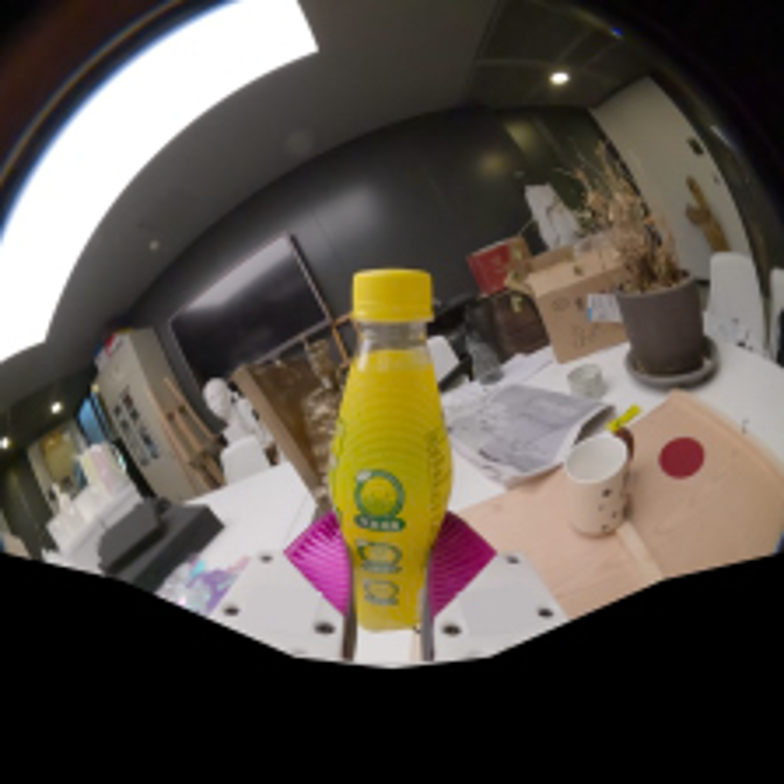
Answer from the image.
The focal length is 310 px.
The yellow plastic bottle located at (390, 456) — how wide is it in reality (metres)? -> Around 0.042 m, I'd say.
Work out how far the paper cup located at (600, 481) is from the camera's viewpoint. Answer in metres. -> Approximately 0.257 m.
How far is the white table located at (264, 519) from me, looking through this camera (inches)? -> The white table located at (264, 519) sits about 31.5 in away.
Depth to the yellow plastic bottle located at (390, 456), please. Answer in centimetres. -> Roughly 9.7 cm from the viewpoint.
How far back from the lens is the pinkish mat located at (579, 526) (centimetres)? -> Looks like 30.0 cm.
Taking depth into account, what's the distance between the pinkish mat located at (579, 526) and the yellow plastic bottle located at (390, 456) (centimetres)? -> 34.2 cm or so.
